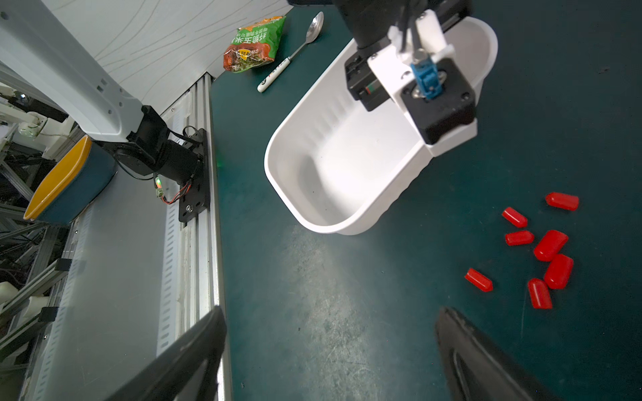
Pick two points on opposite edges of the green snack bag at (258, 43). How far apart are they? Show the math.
Actual span ≈ 12.8 cm
Edges: (223, 55), (280, 36)
Span in pixels = √((280 - 223)² + (55 - 36)²) = 60 px
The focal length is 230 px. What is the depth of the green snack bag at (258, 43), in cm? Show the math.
Distance = focal length · actual span / span in pixels = 230 · 12.8 / 60 = 49.1 cm
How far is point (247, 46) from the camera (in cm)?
47.9
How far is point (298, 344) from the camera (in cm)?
24.9
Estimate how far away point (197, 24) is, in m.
0.543
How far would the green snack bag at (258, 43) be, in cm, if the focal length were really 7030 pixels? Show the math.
Distance = focal length · actual span / span in pixels = 7030 · 12.8 / 60 = 1499.7 cm
